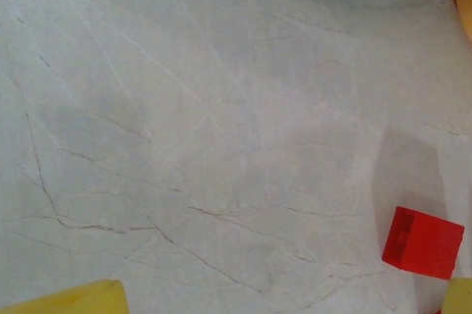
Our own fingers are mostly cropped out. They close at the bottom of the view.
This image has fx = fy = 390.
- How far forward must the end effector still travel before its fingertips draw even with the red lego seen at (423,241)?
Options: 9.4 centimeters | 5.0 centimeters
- 9.4 centimeters
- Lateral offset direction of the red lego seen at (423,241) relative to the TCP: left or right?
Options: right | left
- right
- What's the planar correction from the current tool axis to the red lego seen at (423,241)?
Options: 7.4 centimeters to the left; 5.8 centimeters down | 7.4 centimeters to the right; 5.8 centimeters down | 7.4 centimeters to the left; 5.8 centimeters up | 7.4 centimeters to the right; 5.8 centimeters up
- 7.4 centimeters to the right; 5.8 centimeters down
